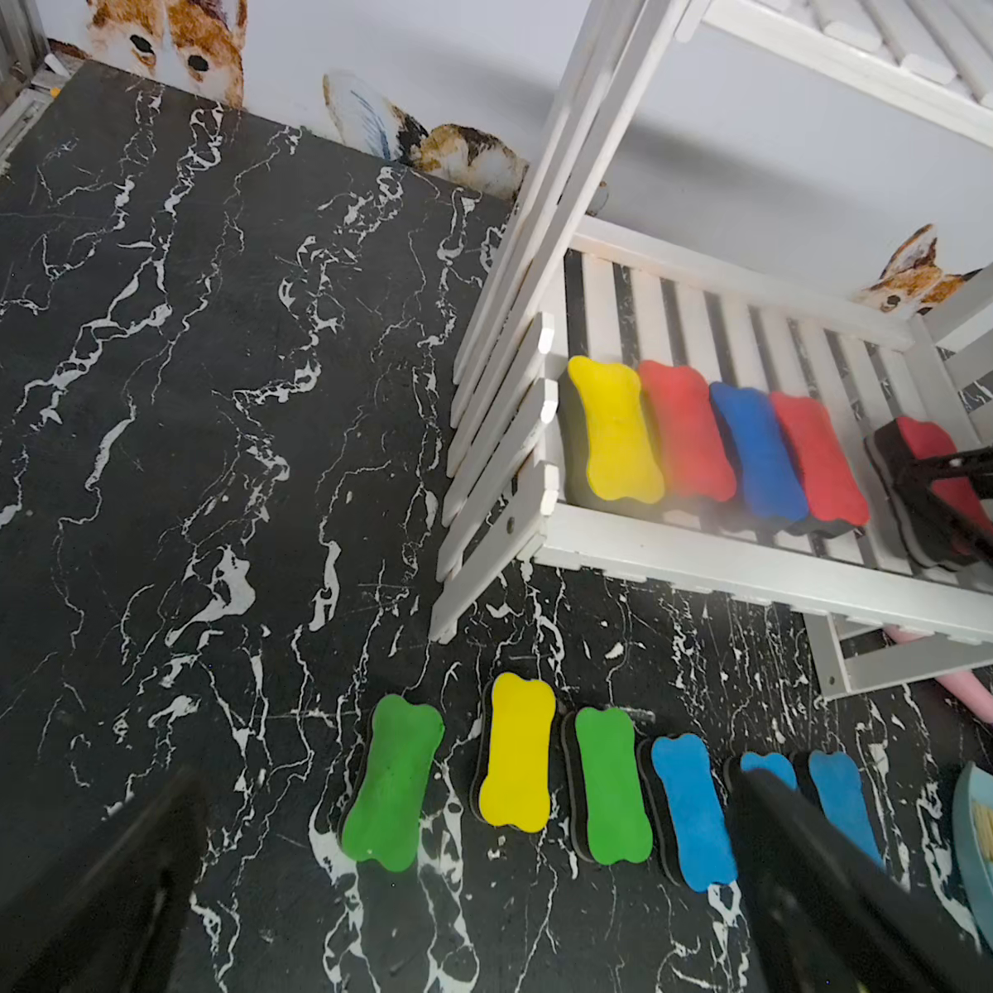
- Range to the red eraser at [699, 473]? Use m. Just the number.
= 0.245
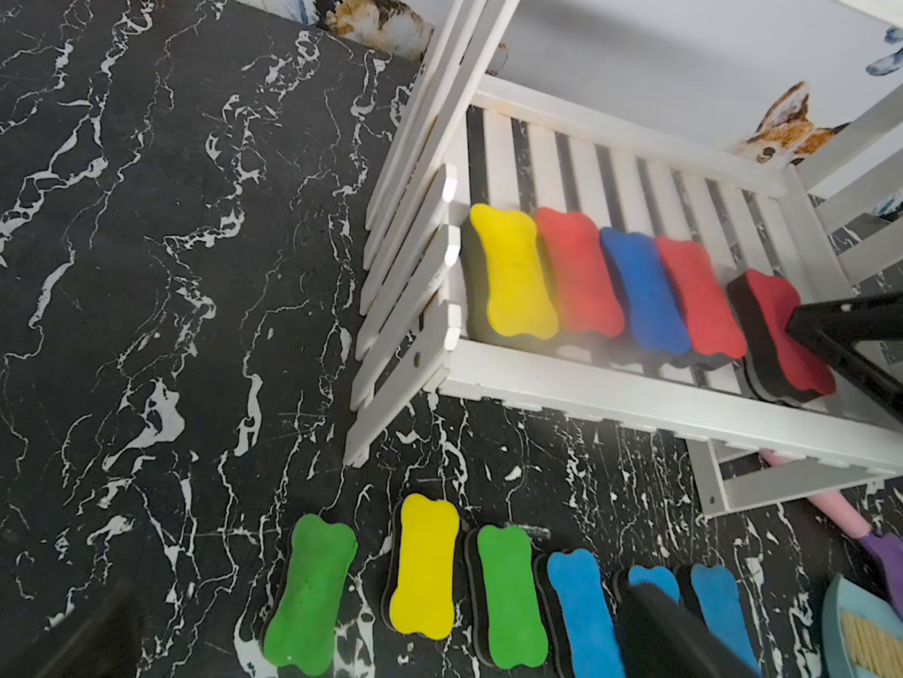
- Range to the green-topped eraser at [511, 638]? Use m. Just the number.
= 0.294
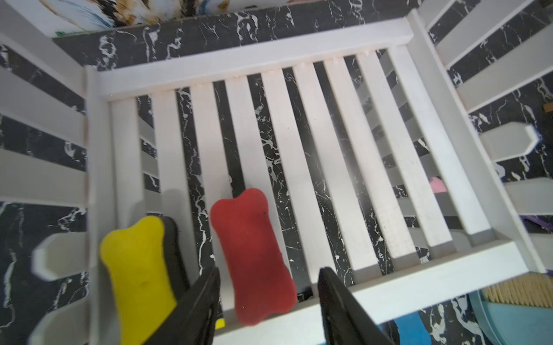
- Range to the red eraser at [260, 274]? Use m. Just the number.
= 0.112
